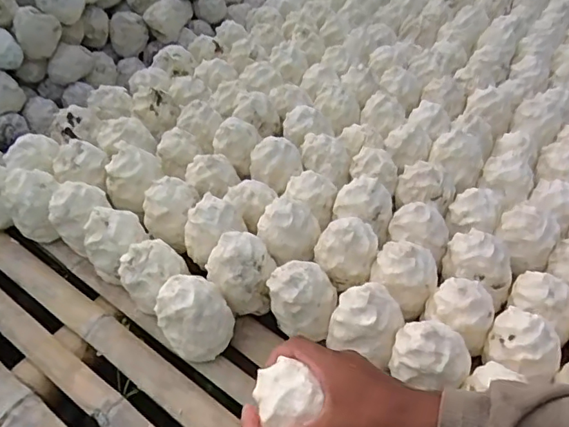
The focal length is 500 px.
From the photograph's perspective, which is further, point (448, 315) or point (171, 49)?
point (171, 49)

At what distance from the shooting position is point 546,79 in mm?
996

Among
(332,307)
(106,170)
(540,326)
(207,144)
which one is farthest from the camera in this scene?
(207,144)

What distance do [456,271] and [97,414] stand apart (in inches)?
19.14

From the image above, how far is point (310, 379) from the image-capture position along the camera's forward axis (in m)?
0.435

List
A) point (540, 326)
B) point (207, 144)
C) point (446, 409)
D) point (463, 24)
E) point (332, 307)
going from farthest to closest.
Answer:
point (463, 24), point (207, 144), point (332, 307), point (540, 326), point (446, 409)

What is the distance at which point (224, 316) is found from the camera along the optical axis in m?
0.636

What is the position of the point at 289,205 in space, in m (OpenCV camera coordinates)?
(0.007, -0.011, 0.683)

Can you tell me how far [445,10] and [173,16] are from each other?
0.628 m

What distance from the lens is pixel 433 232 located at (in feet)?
2.247

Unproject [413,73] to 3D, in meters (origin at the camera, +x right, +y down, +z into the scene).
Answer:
(0.253, -0.274, 0.972)

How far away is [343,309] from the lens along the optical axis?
1.988 feet

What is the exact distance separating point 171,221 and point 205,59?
431 millimetres

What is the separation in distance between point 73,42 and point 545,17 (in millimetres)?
1023

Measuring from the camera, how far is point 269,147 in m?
0.784

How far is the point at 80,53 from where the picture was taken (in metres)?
0.976

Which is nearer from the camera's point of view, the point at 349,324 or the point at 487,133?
the point at 349,324

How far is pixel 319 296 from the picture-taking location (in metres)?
0.630

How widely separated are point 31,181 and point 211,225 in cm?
29.1

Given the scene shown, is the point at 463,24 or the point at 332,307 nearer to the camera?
the point at 332,307

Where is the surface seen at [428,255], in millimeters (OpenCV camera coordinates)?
(190, 56, 650)

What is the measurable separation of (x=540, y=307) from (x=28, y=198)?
0.722m

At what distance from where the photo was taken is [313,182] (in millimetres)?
745
